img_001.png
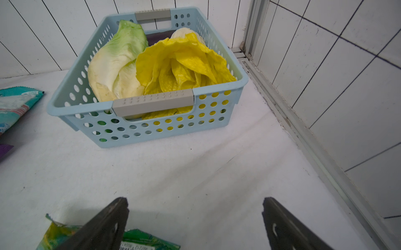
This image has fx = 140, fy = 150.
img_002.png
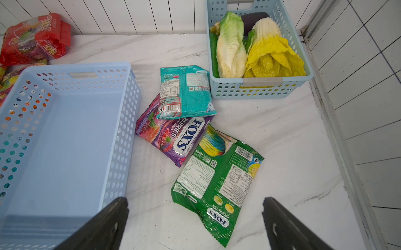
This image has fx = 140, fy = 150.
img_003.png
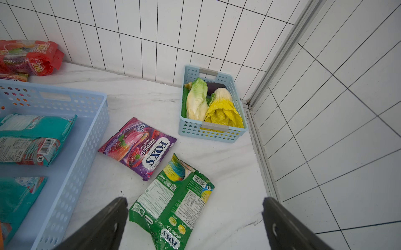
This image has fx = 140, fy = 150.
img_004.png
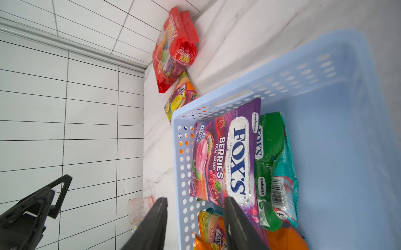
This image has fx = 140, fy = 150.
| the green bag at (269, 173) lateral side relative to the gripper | Right. |
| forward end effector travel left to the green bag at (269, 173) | 74 mm. |
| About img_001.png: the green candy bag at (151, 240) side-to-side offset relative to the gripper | Left: 42 mm. |
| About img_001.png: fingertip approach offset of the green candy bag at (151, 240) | 11 mm. |
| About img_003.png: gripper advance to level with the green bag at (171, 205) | 140 mm. |
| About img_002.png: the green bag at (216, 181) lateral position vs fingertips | Right: 42 mm. |
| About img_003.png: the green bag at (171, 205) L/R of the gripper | Left. |
